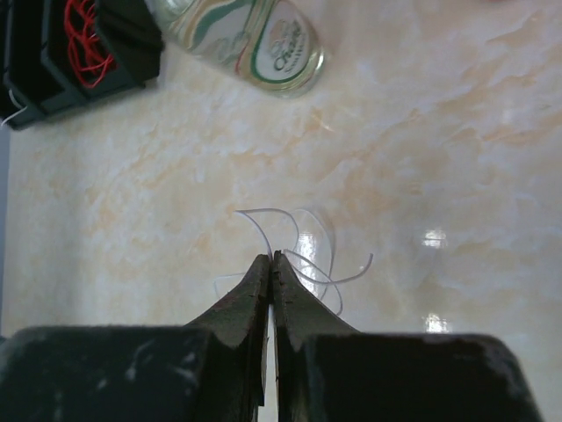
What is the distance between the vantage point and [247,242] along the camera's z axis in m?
0.308

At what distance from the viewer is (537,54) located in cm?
19.3

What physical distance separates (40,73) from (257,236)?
435mm

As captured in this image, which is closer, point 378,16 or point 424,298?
point 424,298

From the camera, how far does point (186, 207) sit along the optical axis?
1.170 feet

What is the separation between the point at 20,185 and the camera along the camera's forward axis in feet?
2.035

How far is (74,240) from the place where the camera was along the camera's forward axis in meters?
0.493

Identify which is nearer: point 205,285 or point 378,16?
point 378,16

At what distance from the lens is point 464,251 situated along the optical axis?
20.9 cm

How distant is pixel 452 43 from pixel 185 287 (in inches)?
12.15

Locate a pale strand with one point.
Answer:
(297, 230)

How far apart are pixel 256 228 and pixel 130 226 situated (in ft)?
0.639

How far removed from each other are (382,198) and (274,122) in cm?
11.7

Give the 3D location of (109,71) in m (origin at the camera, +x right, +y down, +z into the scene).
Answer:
(-0.185, -0.153, 0.367)

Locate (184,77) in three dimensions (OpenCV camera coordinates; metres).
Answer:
(-0.104, -0.147, 0.370)

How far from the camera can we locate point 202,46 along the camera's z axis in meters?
0.201

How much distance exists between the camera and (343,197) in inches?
10.12

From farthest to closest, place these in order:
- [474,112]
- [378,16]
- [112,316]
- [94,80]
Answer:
[112,316] → [94,80] → [378,16] → [474,112]
